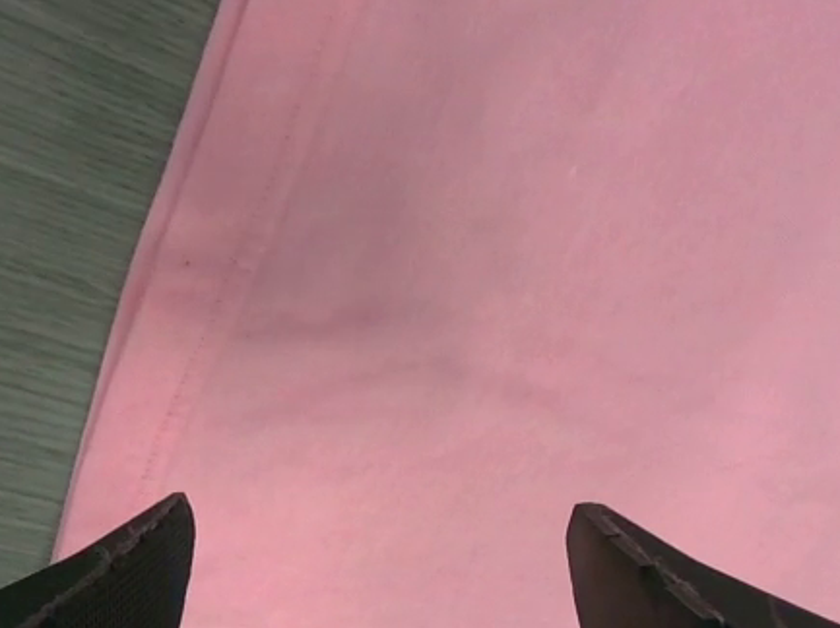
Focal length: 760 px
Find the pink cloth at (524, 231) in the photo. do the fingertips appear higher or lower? lower
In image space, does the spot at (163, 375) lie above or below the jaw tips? above
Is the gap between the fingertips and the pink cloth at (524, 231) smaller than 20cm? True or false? true
